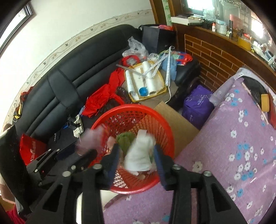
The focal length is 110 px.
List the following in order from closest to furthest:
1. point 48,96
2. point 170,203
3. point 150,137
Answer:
point 170,203
point 150,137
point 48,96

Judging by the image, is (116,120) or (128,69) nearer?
(116,120)

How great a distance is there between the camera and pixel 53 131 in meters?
0.844

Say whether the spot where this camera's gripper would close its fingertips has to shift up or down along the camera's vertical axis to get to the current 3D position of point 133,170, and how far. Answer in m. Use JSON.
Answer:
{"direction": "down", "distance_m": 0.082}

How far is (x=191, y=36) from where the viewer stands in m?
0.606

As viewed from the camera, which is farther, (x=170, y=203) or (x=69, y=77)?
(x=69, y=77)

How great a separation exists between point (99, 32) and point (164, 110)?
3.490ft

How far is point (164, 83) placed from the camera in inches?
26.01

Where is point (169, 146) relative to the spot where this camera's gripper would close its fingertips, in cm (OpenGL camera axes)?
(6.3, -1.7, -6.6)

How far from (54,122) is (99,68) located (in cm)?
66.9

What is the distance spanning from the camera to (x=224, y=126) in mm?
205

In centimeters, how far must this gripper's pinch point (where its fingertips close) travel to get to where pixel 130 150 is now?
12.3

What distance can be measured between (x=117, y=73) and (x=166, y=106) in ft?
1.965

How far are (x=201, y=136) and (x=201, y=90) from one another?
84.3 cm

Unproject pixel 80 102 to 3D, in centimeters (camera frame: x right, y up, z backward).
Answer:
(-51.2, 15.4, -86.6)

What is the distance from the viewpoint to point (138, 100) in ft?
2.202

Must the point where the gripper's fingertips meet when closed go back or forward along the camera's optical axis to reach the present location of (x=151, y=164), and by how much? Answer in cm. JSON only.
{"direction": "forward", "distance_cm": 10.1}

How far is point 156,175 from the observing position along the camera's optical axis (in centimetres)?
17.7

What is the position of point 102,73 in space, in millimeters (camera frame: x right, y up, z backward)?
(-299, 407, -856)

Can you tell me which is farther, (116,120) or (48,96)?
(48,96)

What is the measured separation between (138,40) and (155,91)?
59.6cm

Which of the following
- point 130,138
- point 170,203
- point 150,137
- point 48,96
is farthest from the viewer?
point 48,96

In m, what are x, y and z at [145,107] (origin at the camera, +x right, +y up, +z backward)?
(0.022, 0.028, -0.248)

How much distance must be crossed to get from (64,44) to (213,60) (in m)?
1.363

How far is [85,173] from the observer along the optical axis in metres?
0.067

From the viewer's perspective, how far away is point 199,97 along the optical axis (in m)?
0.817

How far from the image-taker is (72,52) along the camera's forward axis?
2.332ft
